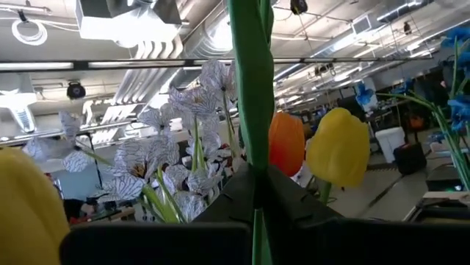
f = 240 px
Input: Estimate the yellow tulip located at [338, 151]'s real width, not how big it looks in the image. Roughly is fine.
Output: 4 cm
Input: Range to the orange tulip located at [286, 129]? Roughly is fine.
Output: 15 cm
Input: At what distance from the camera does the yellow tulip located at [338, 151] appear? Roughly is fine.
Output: 14 cm
